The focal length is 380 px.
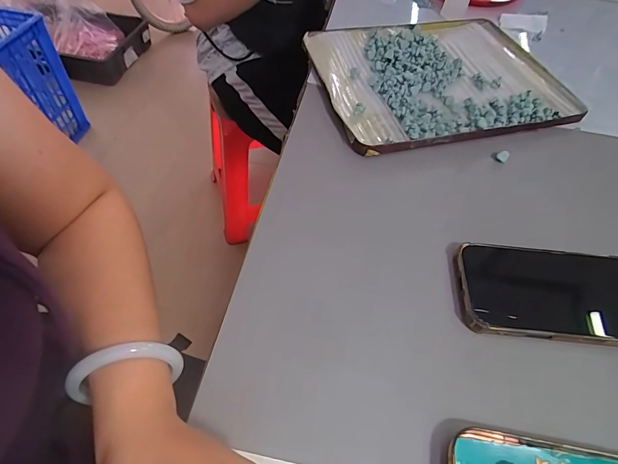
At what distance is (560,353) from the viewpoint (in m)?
0.285

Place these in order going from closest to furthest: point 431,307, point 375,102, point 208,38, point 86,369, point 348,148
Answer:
point 86,369 < point 431,307 < point 348,148 < point 375,102 < point 208,38

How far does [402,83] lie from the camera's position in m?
0.451

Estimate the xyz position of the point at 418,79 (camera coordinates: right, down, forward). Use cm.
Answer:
(13.5, -18.8, 46.3)

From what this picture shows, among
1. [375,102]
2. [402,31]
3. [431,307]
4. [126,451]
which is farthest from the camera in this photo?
[402,31]

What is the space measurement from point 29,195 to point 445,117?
39.3 centimetres

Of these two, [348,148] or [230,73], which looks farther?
[230,73]

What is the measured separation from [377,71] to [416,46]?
2.65 inches

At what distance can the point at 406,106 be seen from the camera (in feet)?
1.415

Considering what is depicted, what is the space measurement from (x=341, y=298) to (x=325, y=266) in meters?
0.037

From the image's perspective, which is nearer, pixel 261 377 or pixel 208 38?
pixel 261 377

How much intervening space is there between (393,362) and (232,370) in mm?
161

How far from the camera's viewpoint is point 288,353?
1.257 feet

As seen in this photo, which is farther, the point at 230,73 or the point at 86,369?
the point at 230,73

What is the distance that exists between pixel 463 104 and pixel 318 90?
176 mm

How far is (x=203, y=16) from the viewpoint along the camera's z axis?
0.681m

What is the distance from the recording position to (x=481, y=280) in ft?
0.981

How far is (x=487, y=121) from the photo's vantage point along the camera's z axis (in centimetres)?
42.0

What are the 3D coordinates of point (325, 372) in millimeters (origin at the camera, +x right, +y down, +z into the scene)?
(16, 140, 376)

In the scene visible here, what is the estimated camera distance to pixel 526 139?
0.433 m

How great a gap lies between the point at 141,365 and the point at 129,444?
48 millimetres

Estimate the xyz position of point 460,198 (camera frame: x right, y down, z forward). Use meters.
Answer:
(0.165, -0.037, 0.409)

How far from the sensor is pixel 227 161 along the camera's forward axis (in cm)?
100.1
